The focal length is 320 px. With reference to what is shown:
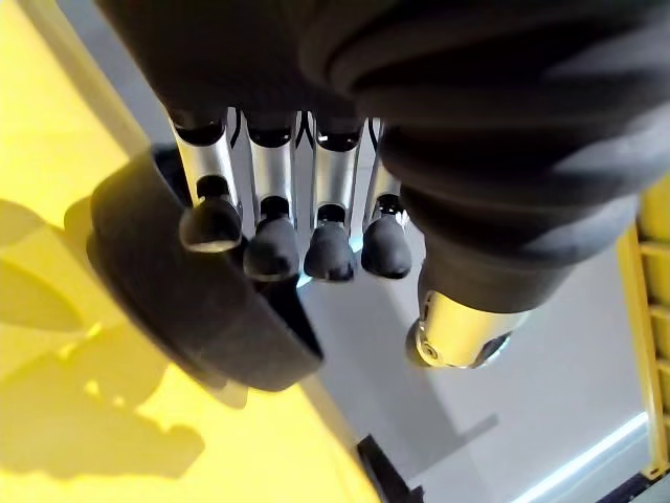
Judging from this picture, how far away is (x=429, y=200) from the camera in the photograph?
0.073 meters

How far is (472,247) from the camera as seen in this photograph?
0.071 metres

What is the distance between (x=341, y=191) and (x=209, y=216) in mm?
52

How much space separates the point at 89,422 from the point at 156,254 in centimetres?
6.4

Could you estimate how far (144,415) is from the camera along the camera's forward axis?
0.353ft

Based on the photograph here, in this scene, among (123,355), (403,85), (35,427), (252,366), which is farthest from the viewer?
(252,366)

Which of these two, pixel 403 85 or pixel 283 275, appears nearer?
pixel 403 85

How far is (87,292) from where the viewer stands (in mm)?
121

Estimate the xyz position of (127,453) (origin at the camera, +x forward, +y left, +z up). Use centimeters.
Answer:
(9.6, 6.5, -5.8)

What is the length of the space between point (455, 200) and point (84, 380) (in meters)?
0.118

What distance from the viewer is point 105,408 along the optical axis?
0.099m

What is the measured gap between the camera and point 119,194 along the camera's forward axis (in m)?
0.140

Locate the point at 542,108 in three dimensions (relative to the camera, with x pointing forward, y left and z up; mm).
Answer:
(49, -31, 24)

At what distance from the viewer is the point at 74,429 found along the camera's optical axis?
0.087m

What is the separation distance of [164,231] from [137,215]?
0.044 ft

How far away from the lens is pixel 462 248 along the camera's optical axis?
0.074 m

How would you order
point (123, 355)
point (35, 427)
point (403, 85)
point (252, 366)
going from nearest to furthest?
point (403, 85) < point (35, 427) < point (123, 355) < point (252, 366)

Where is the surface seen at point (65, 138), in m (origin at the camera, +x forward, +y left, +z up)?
(0.180, 0.156, 0.070)

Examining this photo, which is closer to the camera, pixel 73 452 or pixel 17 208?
pixel 73 452

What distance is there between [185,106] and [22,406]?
85mm

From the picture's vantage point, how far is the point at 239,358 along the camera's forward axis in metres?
0.149

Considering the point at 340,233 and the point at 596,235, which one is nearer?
the point at 596,235

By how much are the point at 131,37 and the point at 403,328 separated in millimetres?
903
